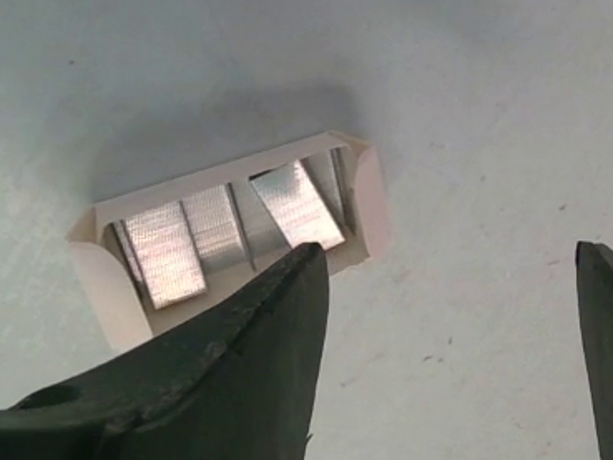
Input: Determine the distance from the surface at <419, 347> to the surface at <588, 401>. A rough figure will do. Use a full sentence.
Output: A string stretched from the surface at <419, 347> to the surface at <588, 401> would measure 9 cm.
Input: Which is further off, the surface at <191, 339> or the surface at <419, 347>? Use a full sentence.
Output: Of the surface at <191, 339> and the surface at <419, 347>, the one sitting further away is the surface at <419, 347>.
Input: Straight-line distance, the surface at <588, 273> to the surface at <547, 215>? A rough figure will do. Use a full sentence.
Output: The surface at <547, 215> lies at a distance from the surface at <588, 273> of about 8 cm.
